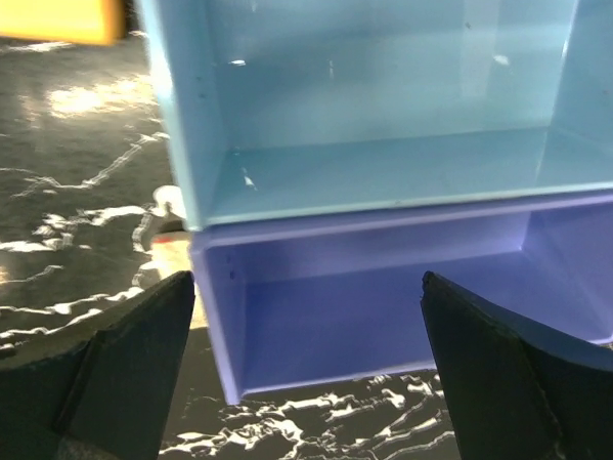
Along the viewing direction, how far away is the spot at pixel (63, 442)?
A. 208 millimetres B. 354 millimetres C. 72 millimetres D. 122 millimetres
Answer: C.
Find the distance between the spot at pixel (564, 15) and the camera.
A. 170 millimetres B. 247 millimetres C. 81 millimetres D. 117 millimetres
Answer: A.
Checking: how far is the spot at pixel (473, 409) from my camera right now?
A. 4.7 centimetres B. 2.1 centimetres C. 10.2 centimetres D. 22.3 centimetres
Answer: C.
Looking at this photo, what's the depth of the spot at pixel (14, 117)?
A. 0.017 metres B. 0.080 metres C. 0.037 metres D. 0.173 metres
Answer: D.
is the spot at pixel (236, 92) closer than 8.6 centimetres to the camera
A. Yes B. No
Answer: B.
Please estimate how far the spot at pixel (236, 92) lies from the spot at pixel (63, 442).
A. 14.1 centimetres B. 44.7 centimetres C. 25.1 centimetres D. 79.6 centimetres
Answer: A.
